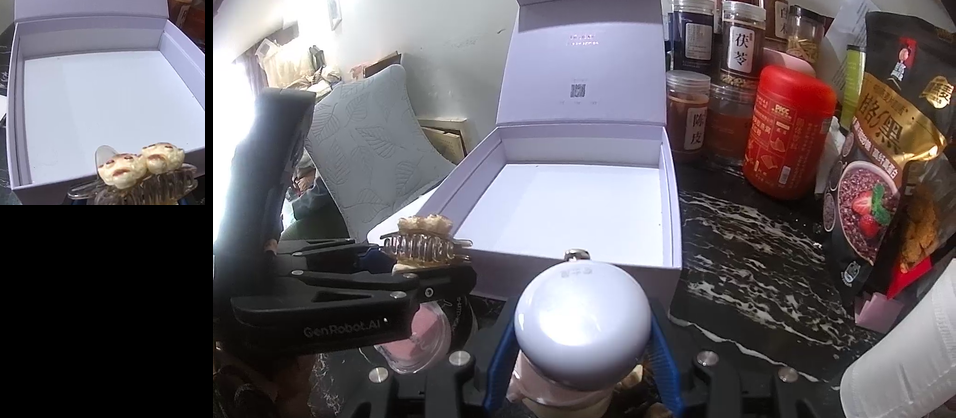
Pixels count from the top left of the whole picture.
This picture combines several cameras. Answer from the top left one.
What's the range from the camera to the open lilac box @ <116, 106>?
Roughly 244 mm from the viewpoint.
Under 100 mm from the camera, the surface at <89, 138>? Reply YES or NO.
NO
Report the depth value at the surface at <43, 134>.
Roughly 208 mm from the viewpoint.
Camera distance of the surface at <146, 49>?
Approximately 339 mm.
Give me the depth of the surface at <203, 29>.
Close to 368 mm.
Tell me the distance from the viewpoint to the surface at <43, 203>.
Depth: 136 mm.
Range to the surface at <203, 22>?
Looks like 358 mm.
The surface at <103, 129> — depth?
It's 220 mm away.
